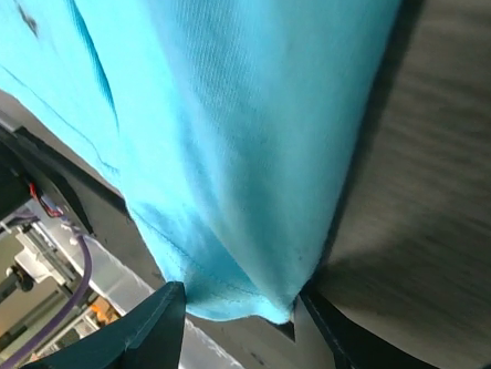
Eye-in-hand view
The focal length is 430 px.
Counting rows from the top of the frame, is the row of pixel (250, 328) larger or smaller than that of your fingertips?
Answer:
The row number is larger for pixel (250, 328).
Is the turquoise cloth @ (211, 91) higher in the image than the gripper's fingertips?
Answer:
Yes.
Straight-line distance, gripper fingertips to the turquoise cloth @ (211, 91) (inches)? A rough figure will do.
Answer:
The fingertips are 3in from the turquoise cloth @ (211, 91).
